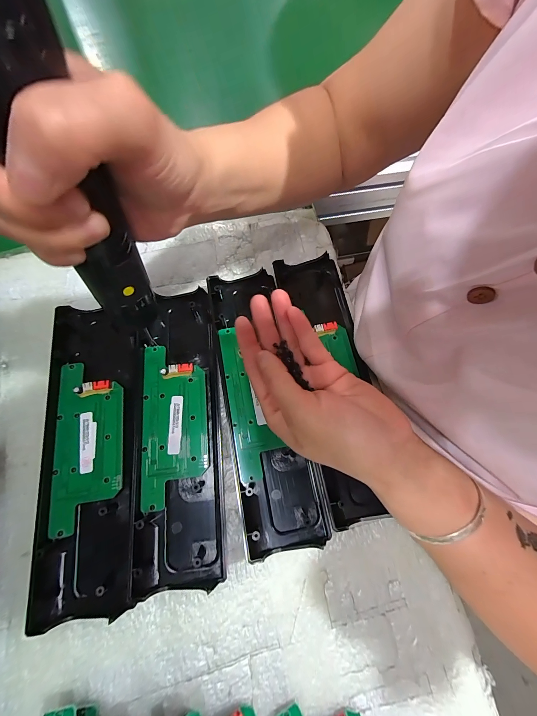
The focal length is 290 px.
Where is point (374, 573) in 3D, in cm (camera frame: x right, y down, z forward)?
(8.5, 17.3, 22.8)

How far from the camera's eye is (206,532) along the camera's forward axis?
230 millimetres

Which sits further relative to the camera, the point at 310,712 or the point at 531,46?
the point at 310,712

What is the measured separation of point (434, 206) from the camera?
0.143m

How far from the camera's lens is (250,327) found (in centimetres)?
21.4

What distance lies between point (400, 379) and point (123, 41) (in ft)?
2.128

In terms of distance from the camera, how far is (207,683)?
202 mm

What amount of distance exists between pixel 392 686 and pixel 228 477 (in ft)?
0.618

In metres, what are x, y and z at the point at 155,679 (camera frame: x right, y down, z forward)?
(-0.081, 0.230, 0.204)

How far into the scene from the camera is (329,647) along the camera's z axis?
0.212 metres

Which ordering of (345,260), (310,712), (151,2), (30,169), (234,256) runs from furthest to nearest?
(345,260) > (151,2) > (234,256) > (310,712) > (30,169)

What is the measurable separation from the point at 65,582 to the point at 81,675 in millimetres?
61

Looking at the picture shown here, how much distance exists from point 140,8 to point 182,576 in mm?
762

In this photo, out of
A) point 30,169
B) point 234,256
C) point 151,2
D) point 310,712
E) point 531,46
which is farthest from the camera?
point 151,2

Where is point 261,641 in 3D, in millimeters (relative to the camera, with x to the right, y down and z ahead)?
(-5, 211, 212)

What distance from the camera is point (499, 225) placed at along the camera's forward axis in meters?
0.123

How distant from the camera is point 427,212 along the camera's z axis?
0.147 metres

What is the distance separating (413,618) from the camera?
0.218 m

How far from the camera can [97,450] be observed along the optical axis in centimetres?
23.8

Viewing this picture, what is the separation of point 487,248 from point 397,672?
11.47 inches

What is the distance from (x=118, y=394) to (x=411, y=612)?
29.4 cm

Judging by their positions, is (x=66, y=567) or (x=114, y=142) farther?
(x=66, y=567)

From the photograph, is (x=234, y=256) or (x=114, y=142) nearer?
(x=114, y=142)
